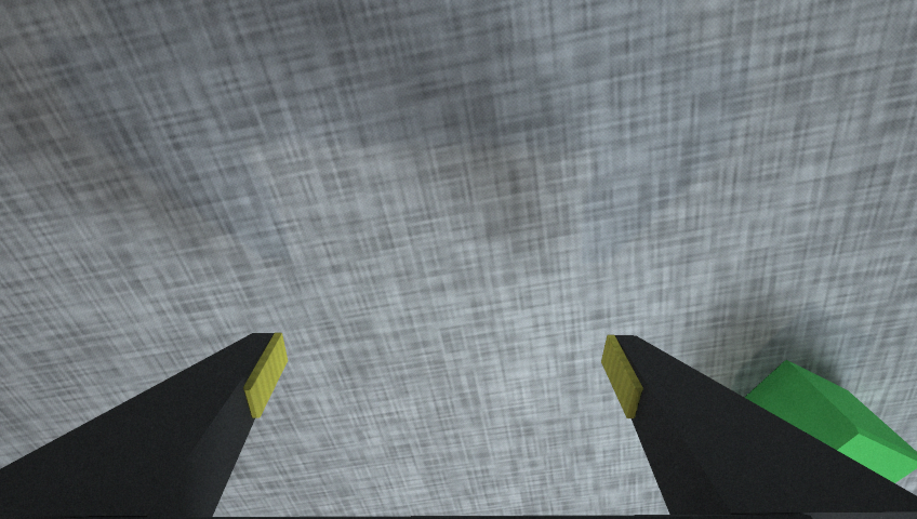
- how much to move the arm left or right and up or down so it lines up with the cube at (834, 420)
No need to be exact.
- Translate 4 in to the right and 1 in down.
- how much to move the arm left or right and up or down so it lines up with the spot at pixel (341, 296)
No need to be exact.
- Translate 1 in to the left and 0 in up.
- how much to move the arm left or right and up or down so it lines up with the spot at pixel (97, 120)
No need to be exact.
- Translate 3 in to the left and 2 in up.
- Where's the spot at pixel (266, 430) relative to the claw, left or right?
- Left, I think.
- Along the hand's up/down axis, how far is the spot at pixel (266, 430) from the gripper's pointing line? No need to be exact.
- The spot at pixel (266, 430) is 2 in down.
